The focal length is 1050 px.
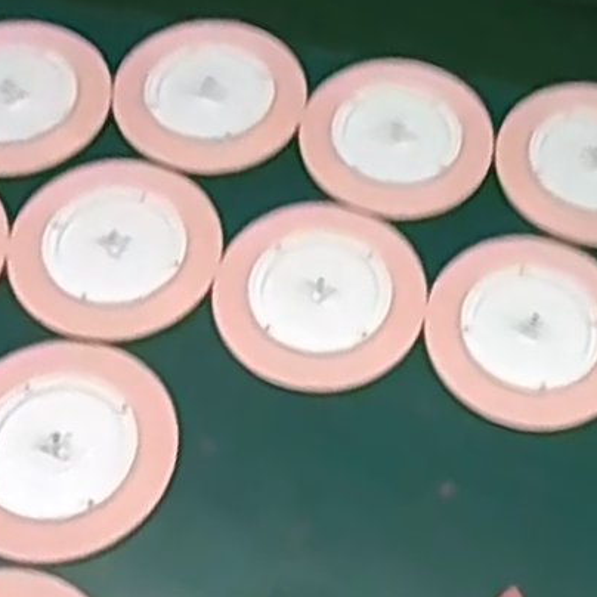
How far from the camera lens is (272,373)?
49.2 cm

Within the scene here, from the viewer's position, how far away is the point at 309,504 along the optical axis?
1.524 feet

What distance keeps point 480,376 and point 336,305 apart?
0.078 m

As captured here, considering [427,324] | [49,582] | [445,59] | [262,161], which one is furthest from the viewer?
[445,59]

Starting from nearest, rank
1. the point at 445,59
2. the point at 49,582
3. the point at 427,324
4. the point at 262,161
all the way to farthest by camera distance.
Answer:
the point at 49,582
the point at 427,324
the point at 262,161
the point at 445,59

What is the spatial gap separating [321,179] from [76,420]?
0.175 metres

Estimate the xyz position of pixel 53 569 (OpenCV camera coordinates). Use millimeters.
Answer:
(-102, 114, 449)

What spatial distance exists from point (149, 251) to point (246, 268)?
0.048 m

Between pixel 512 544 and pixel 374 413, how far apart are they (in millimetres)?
86

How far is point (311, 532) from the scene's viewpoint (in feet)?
1.502

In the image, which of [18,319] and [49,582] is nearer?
[49,582]

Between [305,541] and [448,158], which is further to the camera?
[448,158]

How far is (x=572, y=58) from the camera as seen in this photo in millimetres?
613

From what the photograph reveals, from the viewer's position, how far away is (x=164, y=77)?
58.0 centimetres

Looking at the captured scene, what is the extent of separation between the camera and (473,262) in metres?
0.517

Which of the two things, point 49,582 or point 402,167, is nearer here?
point 49,582

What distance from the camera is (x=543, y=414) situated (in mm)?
478

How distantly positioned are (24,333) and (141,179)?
3.94 inches

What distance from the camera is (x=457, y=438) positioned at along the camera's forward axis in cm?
47.8

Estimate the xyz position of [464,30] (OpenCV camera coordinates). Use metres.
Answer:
(0.102, -0.165, 0.640)

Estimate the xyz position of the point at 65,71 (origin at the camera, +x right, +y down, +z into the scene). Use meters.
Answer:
(-0.125, -0.122, 0.582)

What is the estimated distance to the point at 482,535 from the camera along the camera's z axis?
45.5 centimetres

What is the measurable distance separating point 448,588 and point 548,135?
0.818 ft
